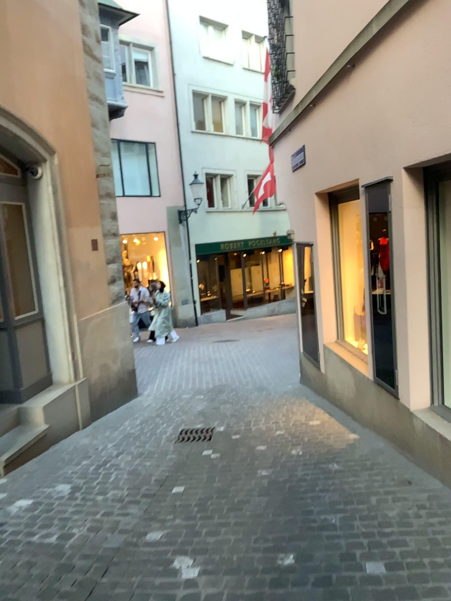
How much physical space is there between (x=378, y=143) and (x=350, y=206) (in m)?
1.04

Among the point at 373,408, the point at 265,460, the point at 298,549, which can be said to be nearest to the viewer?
the point at 298,549

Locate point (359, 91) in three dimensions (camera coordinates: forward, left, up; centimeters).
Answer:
(411, -110, 165)

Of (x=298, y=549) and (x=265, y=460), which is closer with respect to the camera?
(x=298, y=549)

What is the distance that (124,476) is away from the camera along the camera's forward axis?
12.5ft

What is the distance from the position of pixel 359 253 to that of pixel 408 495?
6.75 feet

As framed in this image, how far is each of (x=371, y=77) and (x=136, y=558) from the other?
11.9 ft

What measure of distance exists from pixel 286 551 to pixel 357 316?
2.51 meters

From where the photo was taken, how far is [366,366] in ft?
14.9

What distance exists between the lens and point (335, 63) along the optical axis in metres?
4.43

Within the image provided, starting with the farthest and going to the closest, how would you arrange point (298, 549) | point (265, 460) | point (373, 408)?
point (373, 408) > point (265, 460) > point (298, 549)

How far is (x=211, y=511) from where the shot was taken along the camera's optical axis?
3.10 m

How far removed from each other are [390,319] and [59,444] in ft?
10.5

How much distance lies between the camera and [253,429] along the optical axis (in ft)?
15.8

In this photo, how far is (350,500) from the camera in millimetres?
3068

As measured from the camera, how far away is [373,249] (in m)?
4.23

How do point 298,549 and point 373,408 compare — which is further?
point 373,408

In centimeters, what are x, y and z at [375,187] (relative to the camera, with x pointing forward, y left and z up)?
(415, -125, 88)

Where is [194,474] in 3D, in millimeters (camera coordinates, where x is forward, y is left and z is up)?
(3809, 223, -1366)

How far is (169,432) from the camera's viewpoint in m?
4.95

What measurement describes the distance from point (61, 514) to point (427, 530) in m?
2.17

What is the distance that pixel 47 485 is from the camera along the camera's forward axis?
3.67m
